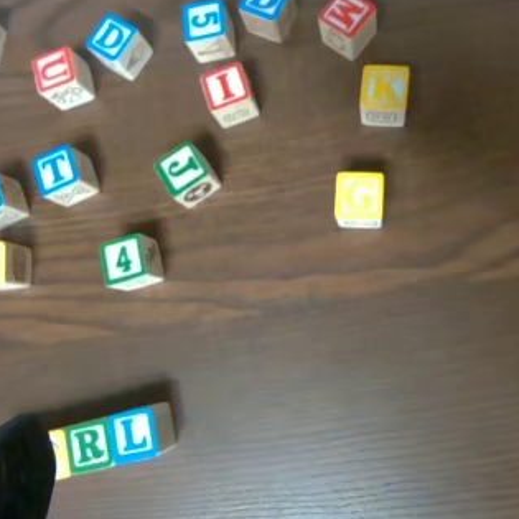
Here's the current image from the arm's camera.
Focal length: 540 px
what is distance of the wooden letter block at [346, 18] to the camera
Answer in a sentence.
It's 36 cm away.

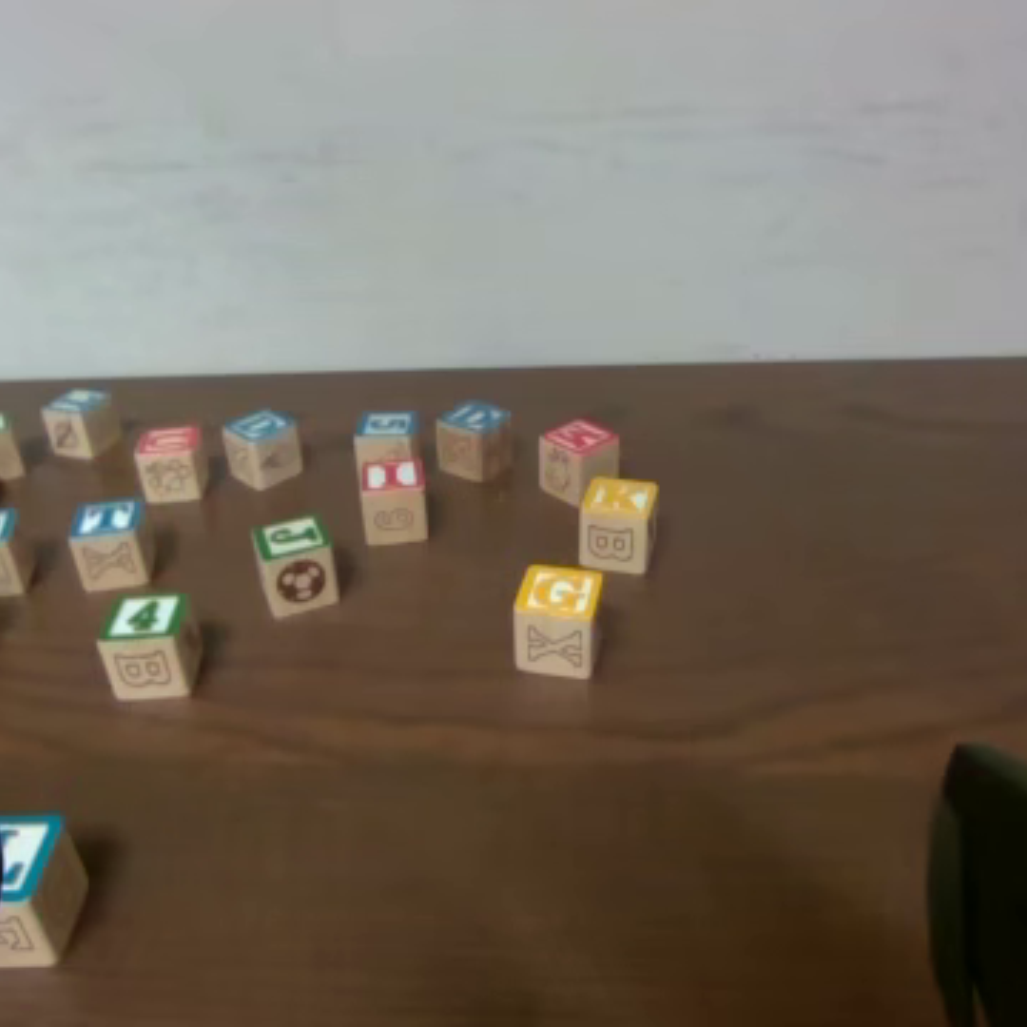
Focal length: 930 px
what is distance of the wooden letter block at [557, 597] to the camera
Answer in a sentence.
It's 35 cm away.

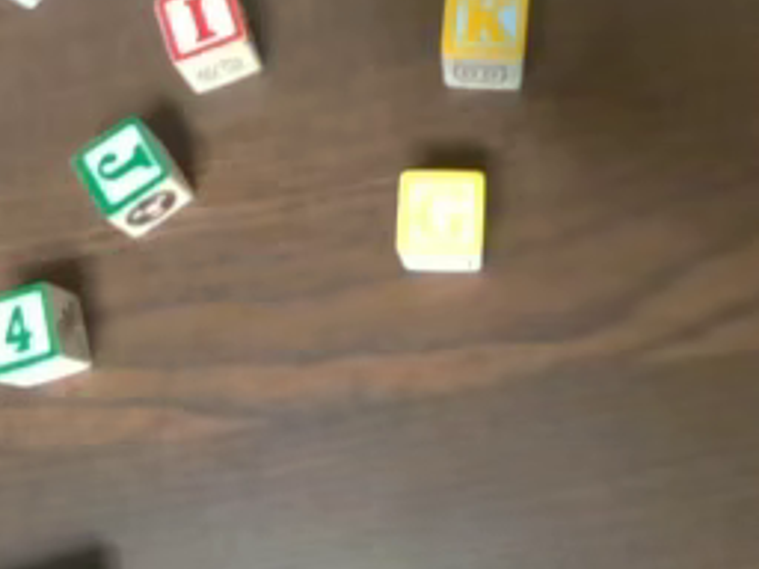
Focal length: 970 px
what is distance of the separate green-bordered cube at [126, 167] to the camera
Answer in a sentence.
It's 36 cm away.

